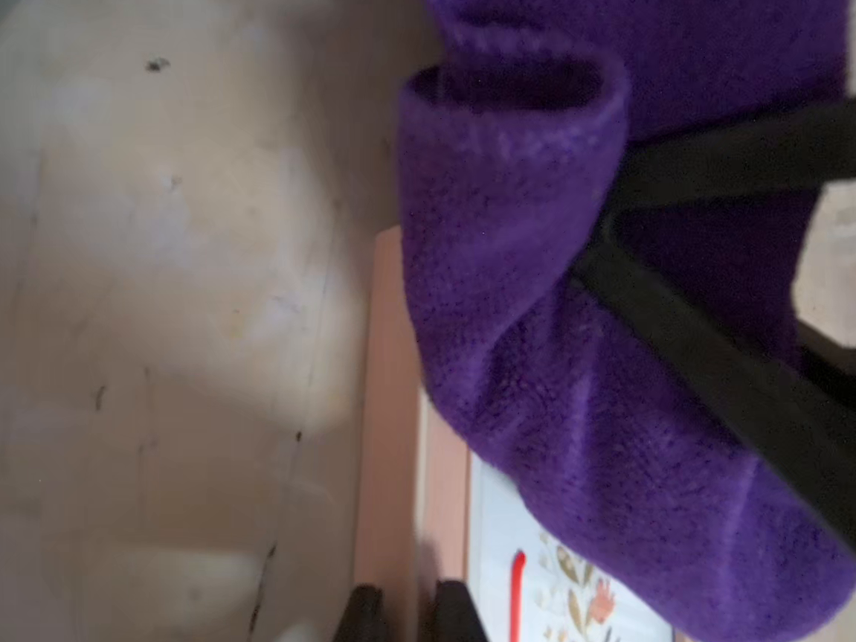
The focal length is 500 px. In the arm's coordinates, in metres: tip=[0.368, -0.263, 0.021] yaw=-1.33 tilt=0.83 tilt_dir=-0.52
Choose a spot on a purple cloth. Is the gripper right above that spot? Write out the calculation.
Purple cloth: at (637, 13)
Spot straight below the gripper: (399, 609)
Error right in the picture ≈ 0.009 m
Error up in the picture ≈ 0.091 m
Picture right, in the arm's axes = (cos(yaw), sin(yaw)) = (cos(-1.33), sin(-1.33)) = (0.238, -0.971)
Picture up, in the arm's axes = (-sin(yaw), cos(yaw)) = (0.971, 0.238)
Move = error right × picture right + error up × picture up = 0.009 × (0.238, -0.971) + 0.091 × (0.971, 0.238) = (0.091, 0.013) m
Target = tip + move = (0.368, -0.263) + (0.091, 0.013) = (0.459, -0.250) m
Distance to move = √(0.091² + 0.013²) = 0.092 m
Lined up (within 0.02 m)? 0.092 ≥ 0.02, so no
